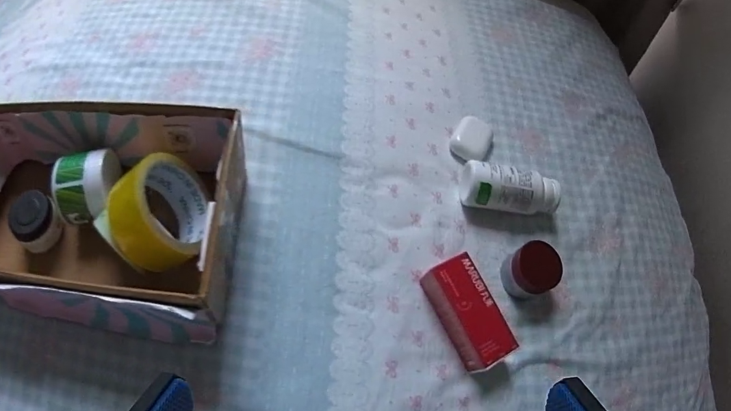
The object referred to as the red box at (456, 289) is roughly 4 in long.
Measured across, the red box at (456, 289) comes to 2 in.
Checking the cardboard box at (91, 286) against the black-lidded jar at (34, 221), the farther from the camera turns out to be the black-lidded jar.
